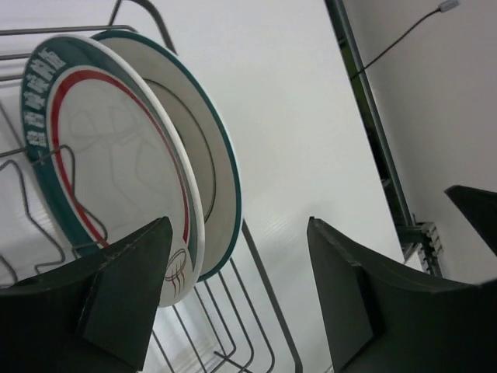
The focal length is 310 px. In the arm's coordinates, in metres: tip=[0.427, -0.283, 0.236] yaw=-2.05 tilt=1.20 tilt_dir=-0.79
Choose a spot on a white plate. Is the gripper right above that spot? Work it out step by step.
White plate: at (189, 106)
Going straight down, the gripper lands at: (206, 228)
Gap right in the image ≈ -0.012 m
Gap up in the image ≈ 0.074 m
Image right, in the arm's axes = (cos(yaw), sin(yaw)) = (cos(-2.05), sin(-2.05)) = (-0.461, -0.887)
Image up, in the arm's axes = (-sin(yaw), cos(yaw)) = (0.887, -0.461)
Move = gap right * image right + gap up * image up = -0.012 * (-0.461, -0.887) + 0.074 * (0.887, -0.461) = (0.071, -0.023) m
New position = tip + move = (0.427, -0.283) + (0.071, -0.023) = (0.498, -0.306) m
Distance to move = sqrt(0.071^2 + (-0.023)^2) = 0.075 m
Lined up (within 0.02 m)? 0.075 >= 0.02, so no
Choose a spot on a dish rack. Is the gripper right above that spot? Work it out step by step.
Dish rack: at (223, 355)
Going straight down, the gripper lands at: (206, 228)
Gap right in the image ≈ 0.145 m
Gap up in the image ≈ -0.140 m
Image right, in the arm's axes = (cos(yaw), sin(yaw)) = (cos(-2.05), sin(-2.05)) = (-0.461, -0.887)
Image up, in the arm's axes = (-sin(yaw), cos(yaw)) = (0.887, -0.461)
Move = gap right * image right + gap up * image up = 0.145 * (-0.461, -0.887) + (-0.140) * (0.887, -0.461) = (-0.191, -0.064) m
New position = tip + move = (0.427, -0.283) + (-0.191, -0.064) = (0.236, -0.347) m
Distance to move = sqrt((-0.191)^2 + (-0.064)^2) = 0.201 m
Lined up (within 0.02 m)? 0.201 >= 0.02, so no
